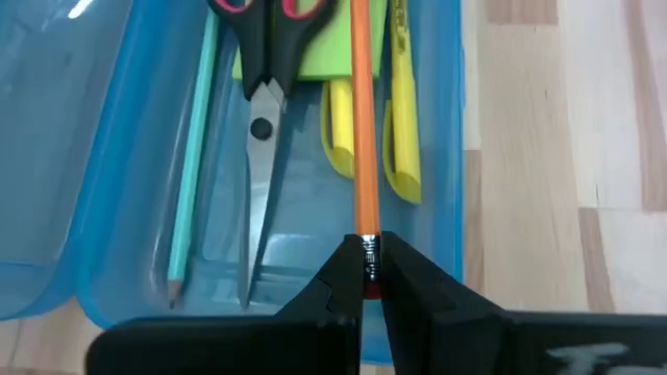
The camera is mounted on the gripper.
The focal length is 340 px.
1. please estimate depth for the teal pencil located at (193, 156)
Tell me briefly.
Estimated at 16 centimetres.
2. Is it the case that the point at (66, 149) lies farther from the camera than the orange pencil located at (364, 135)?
yes
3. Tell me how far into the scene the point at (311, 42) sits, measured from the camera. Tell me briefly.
16 centimetres or so.
